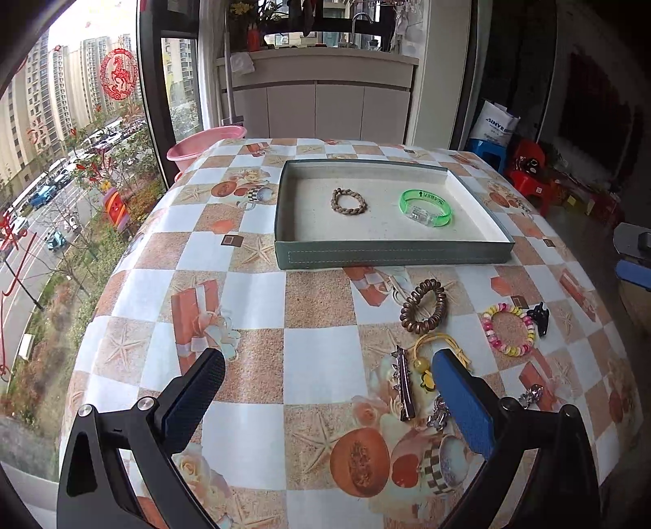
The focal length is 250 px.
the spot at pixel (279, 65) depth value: 102 cm
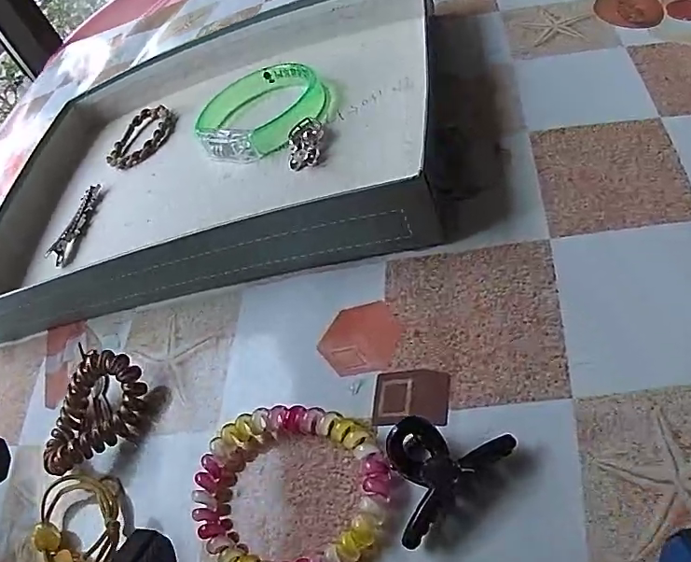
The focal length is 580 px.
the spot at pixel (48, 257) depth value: 34 cm
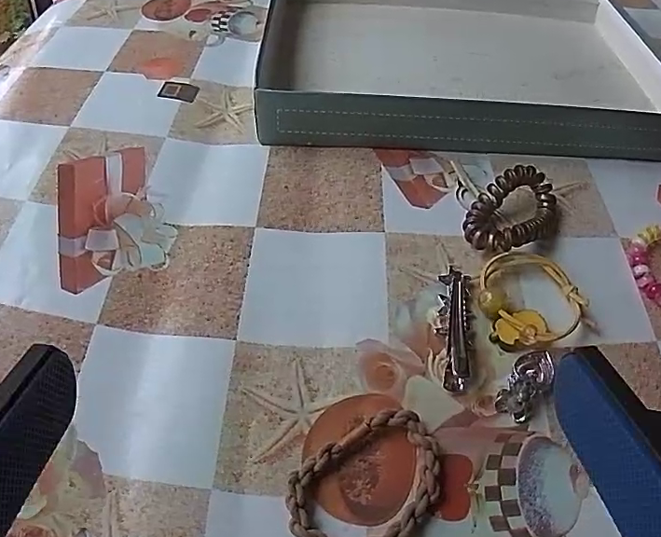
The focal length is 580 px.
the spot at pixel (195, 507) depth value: 19 cm
